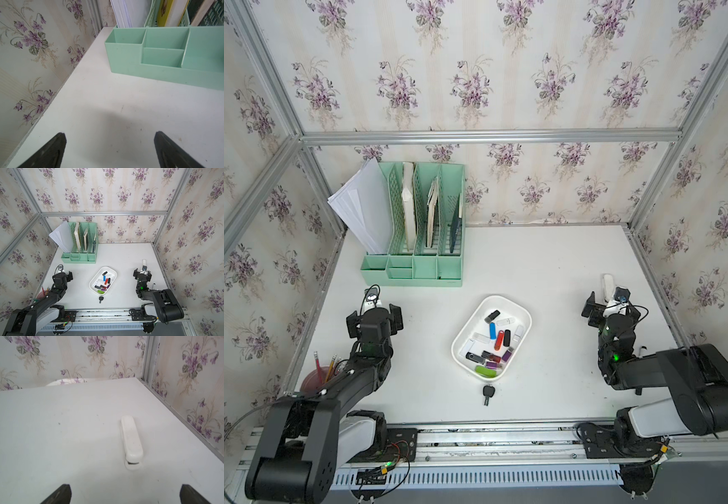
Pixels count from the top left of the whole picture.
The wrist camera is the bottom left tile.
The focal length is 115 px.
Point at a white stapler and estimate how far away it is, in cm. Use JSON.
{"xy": [131, 438], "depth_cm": 19.8}
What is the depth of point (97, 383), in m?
0.467
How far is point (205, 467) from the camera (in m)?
0.211
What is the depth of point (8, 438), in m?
0.238
